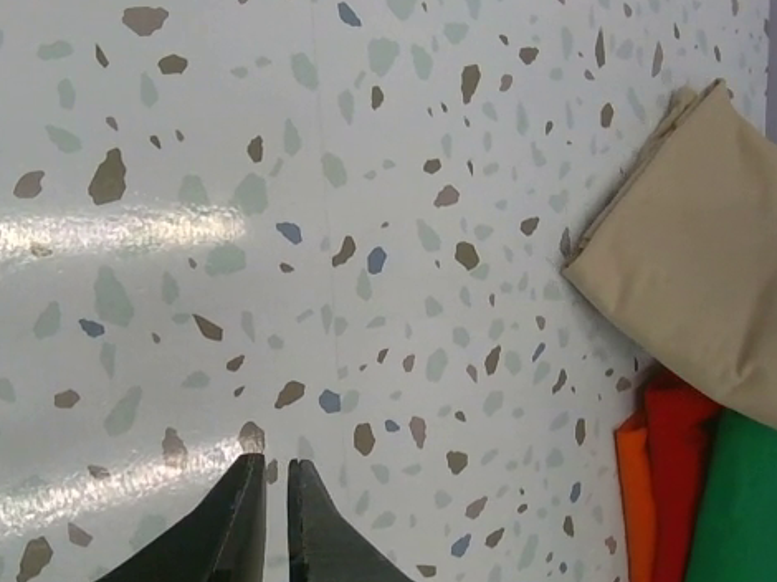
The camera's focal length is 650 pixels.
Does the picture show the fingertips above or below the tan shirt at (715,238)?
below

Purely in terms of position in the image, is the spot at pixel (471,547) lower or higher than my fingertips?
lower

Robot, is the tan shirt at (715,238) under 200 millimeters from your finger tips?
no

